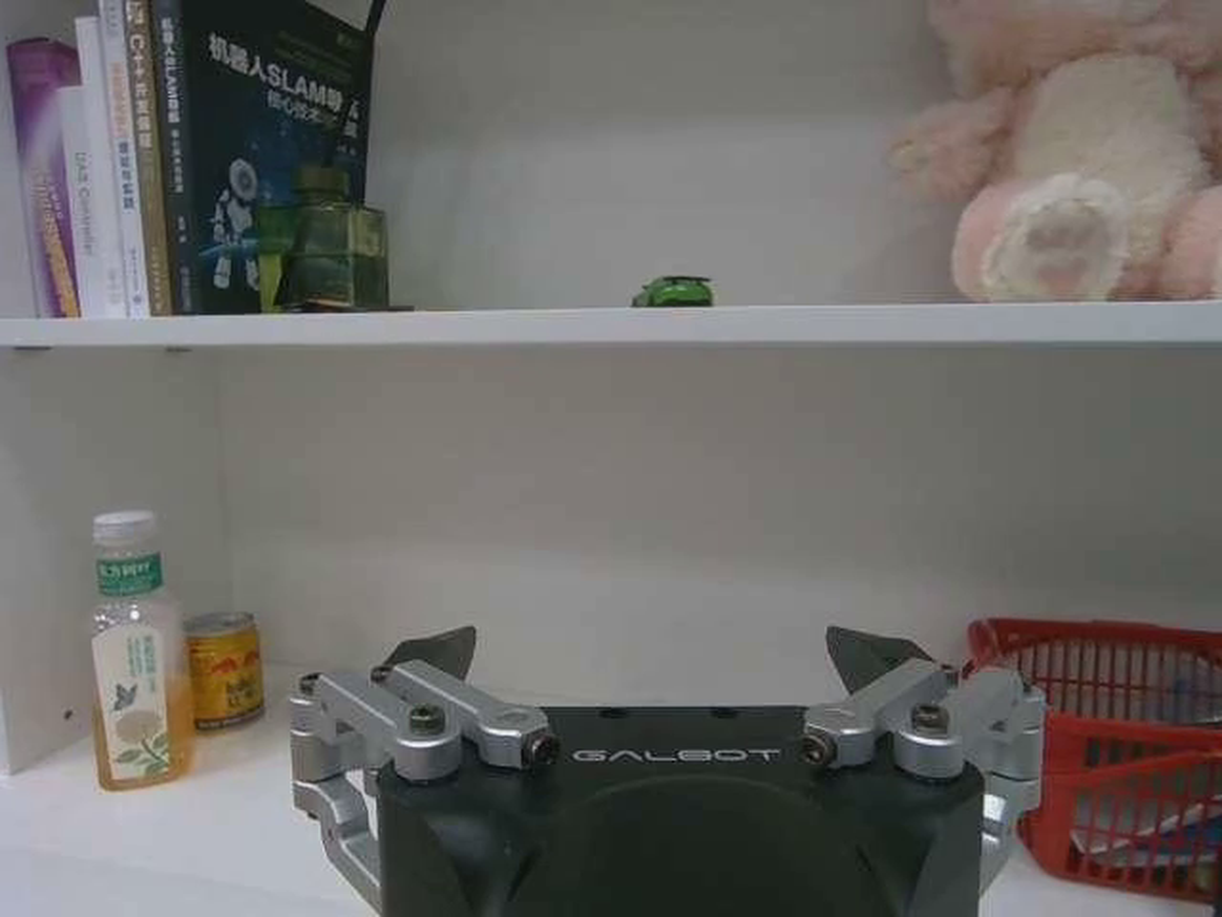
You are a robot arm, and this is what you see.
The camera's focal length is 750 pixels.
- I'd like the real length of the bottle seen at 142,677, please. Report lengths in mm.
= 208
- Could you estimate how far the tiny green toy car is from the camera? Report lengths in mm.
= 455
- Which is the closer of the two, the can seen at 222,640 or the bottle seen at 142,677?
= bottle
